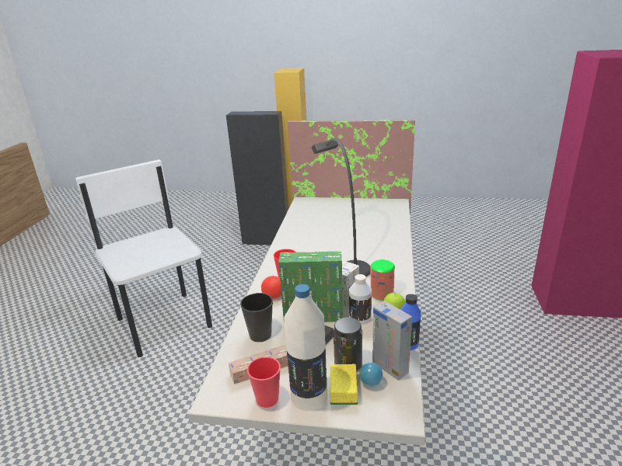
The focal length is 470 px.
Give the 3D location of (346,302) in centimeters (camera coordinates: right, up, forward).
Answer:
(10.7, -21.1, 142.1)

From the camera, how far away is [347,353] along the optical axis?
1.159 m

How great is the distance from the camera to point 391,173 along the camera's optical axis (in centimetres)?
213.8

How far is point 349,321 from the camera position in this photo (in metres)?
1.178

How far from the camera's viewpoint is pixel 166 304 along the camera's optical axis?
277.0 cm

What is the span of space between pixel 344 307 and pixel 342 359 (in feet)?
0.909

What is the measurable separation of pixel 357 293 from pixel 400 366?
0.824 feet

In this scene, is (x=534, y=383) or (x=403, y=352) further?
(x=534, y=383)

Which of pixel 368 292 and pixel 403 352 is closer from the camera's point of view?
pixel 403 352

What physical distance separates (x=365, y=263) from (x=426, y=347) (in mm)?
912

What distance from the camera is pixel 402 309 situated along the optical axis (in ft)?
4.030

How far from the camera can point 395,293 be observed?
1.381m

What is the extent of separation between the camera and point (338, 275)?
1.308 metres

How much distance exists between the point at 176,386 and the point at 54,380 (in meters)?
0.610

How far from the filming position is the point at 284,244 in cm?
183.5

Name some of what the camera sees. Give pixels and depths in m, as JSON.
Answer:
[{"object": "box", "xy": [316, 276], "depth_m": 1.312}, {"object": "cup", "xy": [265, 387], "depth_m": 1.063}, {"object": "bottle", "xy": [360, 300], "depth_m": 1.326}]

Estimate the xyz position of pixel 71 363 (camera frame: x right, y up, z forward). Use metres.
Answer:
(-1.197, -0.654, 2.340)

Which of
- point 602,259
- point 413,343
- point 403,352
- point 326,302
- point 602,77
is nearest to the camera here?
point 403,352
